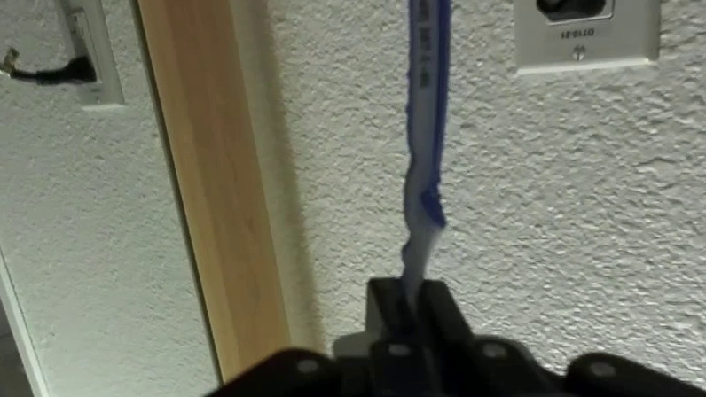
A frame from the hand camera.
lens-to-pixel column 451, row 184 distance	0.425 m.
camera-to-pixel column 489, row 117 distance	0.397 m.
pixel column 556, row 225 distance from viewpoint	0.391 m.
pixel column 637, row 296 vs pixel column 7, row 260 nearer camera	Pixel column 637, row 296.
